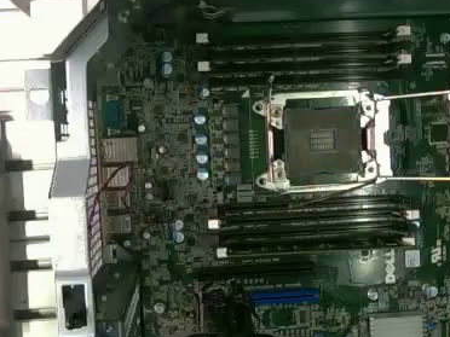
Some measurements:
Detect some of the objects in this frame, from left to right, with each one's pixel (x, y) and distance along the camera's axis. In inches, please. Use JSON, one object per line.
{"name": "black memory slot", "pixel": [223, 44], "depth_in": 13.9}
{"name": "black memory slot", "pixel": [224, 271], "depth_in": 14.3}
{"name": "blue plastic part", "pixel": [298, 295], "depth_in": 14.4}
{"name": "black memory slot", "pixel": [327, 248], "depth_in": 14.3}

